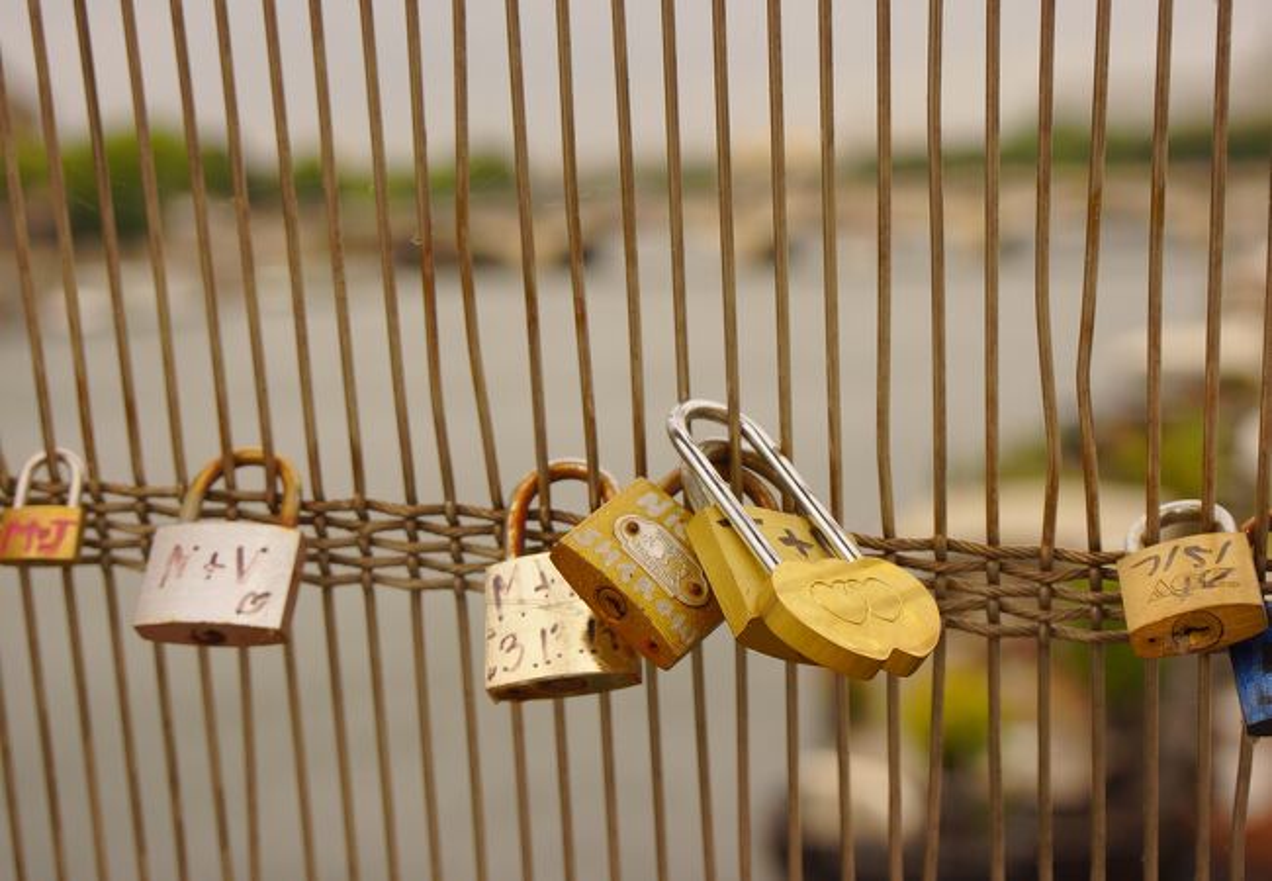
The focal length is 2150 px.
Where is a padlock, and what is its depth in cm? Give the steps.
Position in the image: (824, 590)
Opposite edges: (674, 410), (910, 672)
Size in the image = √((910 - 674)² + (672 - 410)²) = 353 px
Real size ≈ 7.8 cm
Distance from the camera = focal length · real size / size in the image = 2150 · 7.8 / 353 = 47.5 cm
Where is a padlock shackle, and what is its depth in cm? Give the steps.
Position in the image: (772, 461)
Opposite edges: (672, 410), (858, 558)
Size in the image = √((858 - 672)² + (558 - 410)²) = 238 px
Real size ≈ 5.6 cm
Distance from the camera = focal length · real size / size in the image = 2150 · 5.6 / 238 = 50.6 cm
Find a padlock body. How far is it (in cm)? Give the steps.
Position in the image: (640, 572)
Opposite edges: (601, 506), (687, 650)
Size in the image = √((687 - 601)² + (650 - 506)²) = 168 px
Real size ≈ 3.9 cm
Distance from the camera = focal length · real size / size in the image = 2150 · 3.9 / 168 = 49.9 cm
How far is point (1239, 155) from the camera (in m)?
0.509
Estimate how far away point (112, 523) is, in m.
0.607
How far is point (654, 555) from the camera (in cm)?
50.3
